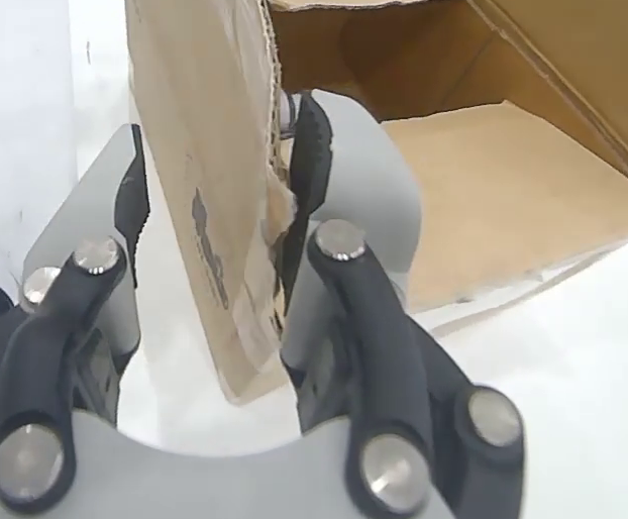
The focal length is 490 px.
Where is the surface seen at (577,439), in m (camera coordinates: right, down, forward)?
(0.180, 0.124, 0.405)

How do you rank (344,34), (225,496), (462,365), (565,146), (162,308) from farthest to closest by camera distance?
(344,34) > (462,365) > (162,308) > (565,146) > (225,496)

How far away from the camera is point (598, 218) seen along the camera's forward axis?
0.902 feet

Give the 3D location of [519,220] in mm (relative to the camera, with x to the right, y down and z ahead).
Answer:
(101, -20, 266)

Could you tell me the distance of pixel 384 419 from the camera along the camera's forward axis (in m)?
0.07

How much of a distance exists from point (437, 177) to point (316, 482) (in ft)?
0.75

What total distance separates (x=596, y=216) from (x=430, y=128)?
0.10 metres

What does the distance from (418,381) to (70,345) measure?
5.0 centimetres

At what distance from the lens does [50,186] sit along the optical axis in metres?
0.99

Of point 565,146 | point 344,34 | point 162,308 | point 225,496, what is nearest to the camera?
point 225,496

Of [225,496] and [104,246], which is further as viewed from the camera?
[104,246]

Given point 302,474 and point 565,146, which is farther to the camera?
point 565,146

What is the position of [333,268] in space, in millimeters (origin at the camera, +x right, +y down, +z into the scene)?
(2, 2, 88)

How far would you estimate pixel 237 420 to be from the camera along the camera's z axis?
1.119 ft

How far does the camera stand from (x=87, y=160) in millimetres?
384

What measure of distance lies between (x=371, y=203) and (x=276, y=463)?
2.10 inches

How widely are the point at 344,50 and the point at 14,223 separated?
82.0cm

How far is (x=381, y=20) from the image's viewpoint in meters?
0.42

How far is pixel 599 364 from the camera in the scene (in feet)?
1.43

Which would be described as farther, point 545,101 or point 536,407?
point 536,407

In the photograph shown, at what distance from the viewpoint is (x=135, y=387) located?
32.7cm

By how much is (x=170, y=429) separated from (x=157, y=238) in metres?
0.13

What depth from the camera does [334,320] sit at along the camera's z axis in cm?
8.4
